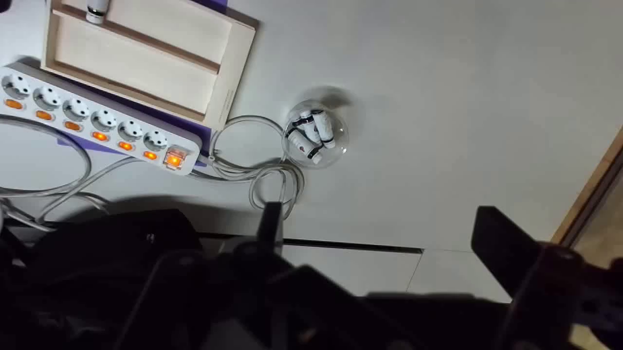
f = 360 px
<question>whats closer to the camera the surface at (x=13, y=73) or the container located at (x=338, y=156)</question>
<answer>the surface at (x=13, y=73)</answer>
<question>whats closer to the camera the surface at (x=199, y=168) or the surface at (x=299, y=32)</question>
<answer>the surface at (x=299, y=32)</answer>
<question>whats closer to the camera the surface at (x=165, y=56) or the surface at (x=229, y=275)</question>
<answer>the surface at (x=229, y=275)</answer>
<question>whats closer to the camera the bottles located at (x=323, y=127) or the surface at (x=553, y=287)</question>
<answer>the surface at (x=553, y=287)</answer>
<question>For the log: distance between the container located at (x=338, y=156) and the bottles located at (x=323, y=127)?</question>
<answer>0.099 m</answer>
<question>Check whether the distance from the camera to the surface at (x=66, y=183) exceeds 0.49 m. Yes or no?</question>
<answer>yes</answer>
